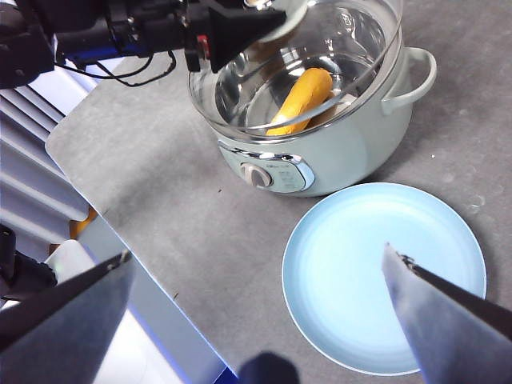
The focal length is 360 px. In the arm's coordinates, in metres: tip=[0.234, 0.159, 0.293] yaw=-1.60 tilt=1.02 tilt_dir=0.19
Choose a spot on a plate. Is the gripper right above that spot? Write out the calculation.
Plate: pixel (337, 281)
Going straight down, the gripper lands at: (351, 370)
Offset right in the picture ≈ -0.005 m
Offset up in the picture ≈ 0.090 m
Picture right, in the arm's axes = (cos(yaw), sin(yaw)) = (cos(-1.60), sin(-1.60)) = (-0.029, -1.000)
Picture up, in the arm's axes = (-sin(yaw), cos(yaw)) = (1.000, -0.029)
Move = offset right * picture right + offset up * picture up = -0.005 * (-0.029, -1.000) + 0.090 * (1.000, -0.029) = (0.090, 0.002) m
Target = tip + move = (0.234, 0.159) + (0.090, 0.002) = (0.324, 0.161) m
Length of the move = sqrt(0.090^2 + 0.002^2) = 0.090 m
Lined up (within 0.02 m)? 0.090 >= 0.02, so no
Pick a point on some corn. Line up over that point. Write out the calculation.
Corn: pixel (300, 100)
Going straight down, the gripper lands at: (351, 370)
Offset right in the picture ≈ -0.012 m
Offset up in the picture ≈ 0.287 m
Picture right, in the arm's axes = (cos(yaw), sin(yaw)) = (cos(-1.60), sin(-1.60)) = (-0.029, -1.000)
Picture up, in the arm's axes = (-sin(yaw), cos(yaw)) = (1.000, -0.029)
Move = offset right * picture right + offset up * picture up = -0.012 * (-0.029, -1.000) + 0.287 * (1.000, -0.029) = (0.287, 0.004) m
Target = tip + move = (0.234, 0.159) + (0.287, 0.004) = (0.521, 0.163) m
Length of the move = sqrt(0.287^2 + 0.004^2) = 0.287 m
Already lined up (within 0.02 m)? 0.287 >= 0.02, so no
